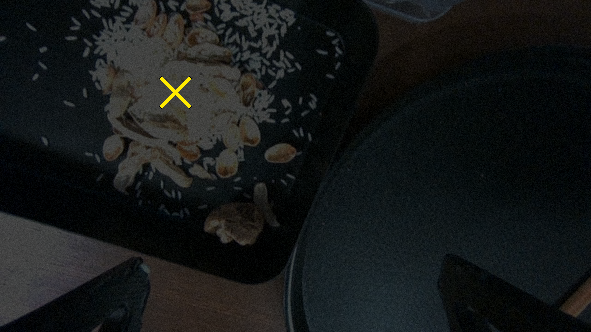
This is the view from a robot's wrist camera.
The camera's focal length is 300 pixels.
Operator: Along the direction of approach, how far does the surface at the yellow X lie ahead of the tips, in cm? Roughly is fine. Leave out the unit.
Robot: 12
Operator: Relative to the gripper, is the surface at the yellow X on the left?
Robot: yes
